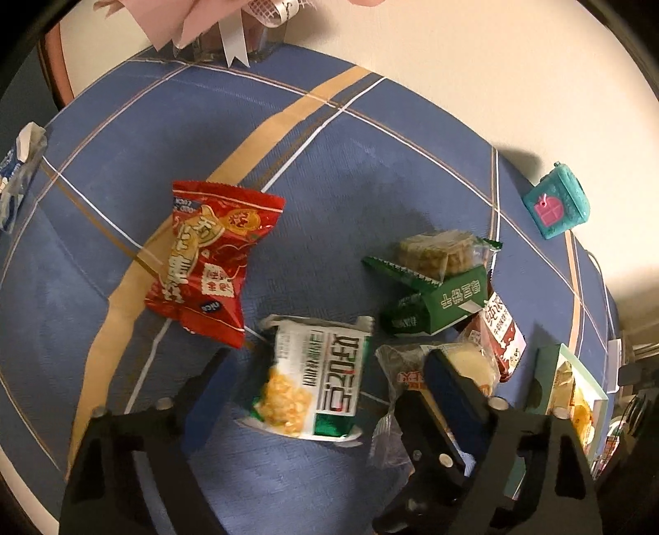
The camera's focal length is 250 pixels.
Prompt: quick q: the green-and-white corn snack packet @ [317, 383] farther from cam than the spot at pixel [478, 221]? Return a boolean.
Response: False

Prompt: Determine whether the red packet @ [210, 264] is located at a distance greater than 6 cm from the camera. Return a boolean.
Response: True

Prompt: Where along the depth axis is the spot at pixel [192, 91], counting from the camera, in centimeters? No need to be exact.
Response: About 19 cm.

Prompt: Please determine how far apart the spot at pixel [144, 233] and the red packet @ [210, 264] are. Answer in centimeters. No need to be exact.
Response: About 8 cm.

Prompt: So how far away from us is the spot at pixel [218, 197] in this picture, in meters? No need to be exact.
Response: About 0.13 m.

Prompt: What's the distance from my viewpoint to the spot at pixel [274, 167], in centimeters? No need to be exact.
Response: About 18 cm.

